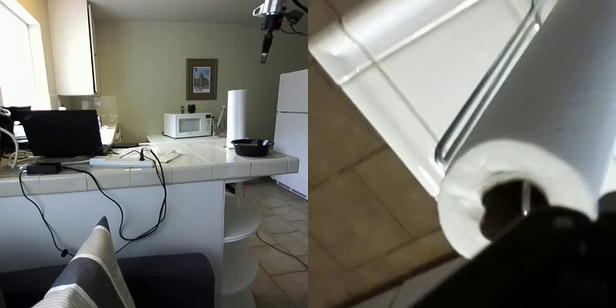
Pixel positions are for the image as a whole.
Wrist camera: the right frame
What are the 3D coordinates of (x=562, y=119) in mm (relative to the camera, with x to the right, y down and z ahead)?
(47, -16, 300)

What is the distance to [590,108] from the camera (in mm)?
319

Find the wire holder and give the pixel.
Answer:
[486,94]

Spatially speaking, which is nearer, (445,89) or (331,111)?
(445,89)

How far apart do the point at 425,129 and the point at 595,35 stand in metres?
0.309

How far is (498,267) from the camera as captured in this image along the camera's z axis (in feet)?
0.355

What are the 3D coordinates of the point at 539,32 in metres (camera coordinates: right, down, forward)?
(0.050, -0.079, 0.407)

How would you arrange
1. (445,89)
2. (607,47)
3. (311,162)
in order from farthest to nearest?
(311,162)
(445,89)
(607,47)

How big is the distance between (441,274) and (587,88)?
1.715 metres

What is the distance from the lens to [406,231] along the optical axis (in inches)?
82.23

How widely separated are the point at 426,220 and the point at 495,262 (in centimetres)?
193.8

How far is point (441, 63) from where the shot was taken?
0.620m

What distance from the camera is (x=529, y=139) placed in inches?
11.13

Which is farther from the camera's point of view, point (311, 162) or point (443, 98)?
point (311, 162)

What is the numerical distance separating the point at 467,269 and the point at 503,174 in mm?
182

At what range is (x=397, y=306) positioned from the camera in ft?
6.624

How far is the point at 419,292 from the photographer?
198.6 cm

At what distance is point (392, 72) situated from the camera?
641 mm
